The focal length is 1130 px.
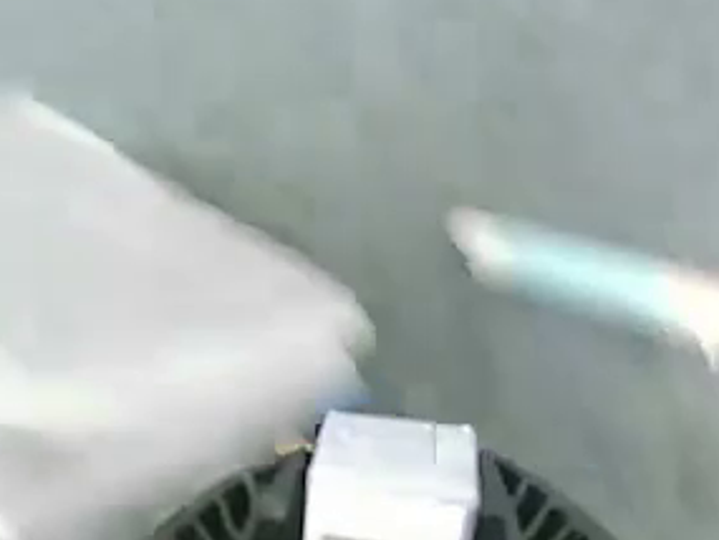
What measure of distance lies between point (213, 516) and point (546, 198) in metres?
0.247

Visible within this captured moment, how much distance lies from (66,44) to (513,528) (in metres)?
0.342

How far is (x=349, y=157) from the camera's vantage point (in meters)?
0.372

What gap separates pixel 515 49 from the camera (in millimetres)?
381

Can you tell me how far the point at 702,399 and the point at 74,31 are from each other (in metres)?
0.255

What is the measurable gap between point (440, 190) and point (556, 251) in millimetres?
43

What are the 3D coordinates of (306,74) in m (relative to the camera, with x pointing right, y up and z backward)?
(-0.018, 0.066, -0.392)

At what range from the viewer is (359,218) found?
14.17 inches

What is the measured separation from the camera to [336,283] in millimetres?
351

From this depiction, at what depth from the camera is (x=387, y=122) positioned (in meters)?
0.377

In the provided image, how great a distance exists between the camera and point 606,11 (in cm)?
38.2

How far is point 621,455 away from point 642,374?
0.082 ft

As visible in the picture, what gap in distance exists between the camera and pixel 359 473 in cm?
11.5

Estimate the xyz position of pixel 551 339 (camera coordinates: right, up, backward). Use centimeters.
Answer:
(5.6, -2.0, -32.7)

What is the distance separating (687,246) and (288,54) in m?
0.153

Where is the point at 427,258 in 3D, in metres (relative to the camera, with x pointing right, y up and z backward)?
(0.021, 0.003, -0.349)

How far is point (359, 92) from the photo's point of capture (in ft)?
1.262

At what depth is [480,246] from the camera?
34.7 centimetres
